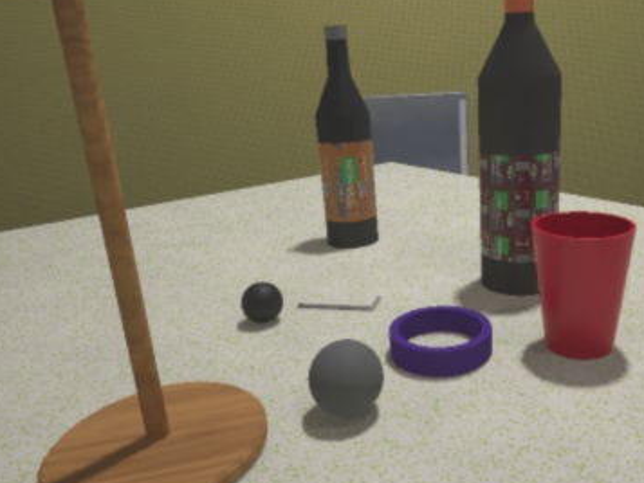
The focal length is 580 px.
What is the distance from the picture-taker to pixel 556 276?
0.457 m

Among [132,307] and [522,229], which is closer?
[132,307]

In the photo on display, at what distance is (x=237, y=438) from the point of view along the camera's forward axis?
16.30 inches

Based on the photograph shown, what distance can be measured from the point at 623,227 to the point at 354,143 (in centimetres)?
40.5

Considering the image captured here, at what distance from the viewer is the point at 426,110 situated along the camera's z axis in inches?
83.62

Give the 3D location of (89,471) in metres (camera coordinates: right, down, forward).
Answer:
(-0.145, 0.146, 0.404)

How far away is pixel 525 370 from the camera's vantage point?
47.0cm

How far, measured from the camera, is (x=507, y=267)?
0.611 m

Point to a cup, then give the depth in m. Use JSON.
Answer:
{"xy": [581, 280], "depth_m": 0.444}

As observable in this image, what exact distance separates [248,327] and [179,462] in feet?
0.752

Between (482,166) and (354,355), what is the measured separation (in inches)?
11.29

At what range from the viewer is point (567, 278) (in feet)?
1.477

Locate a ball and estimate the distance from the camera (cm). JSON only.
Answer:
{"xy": [262, 301], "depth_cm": 60.3}

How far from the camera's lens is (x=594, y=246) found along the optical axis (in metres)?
0.430

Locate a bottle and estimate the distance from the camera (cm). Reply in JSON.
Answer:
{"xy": [516, 148], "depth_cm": 56.8}

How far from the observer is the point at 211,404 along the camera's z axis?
18.14 inches

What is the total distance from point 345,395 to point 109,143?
0.223 m

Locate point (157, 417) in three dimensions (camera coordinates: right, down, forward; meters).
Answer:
(-0.108, 0.119, 0.421)
